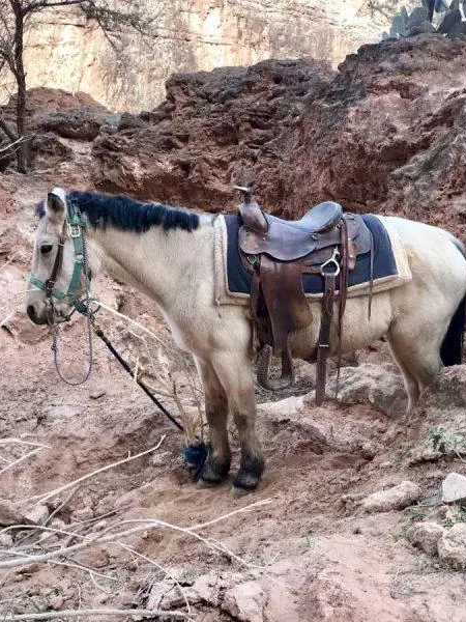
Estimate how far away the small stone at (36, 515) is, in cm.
416.4
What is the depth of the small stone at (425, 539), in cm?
260.5
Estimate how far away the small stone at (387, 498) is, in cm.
315.6
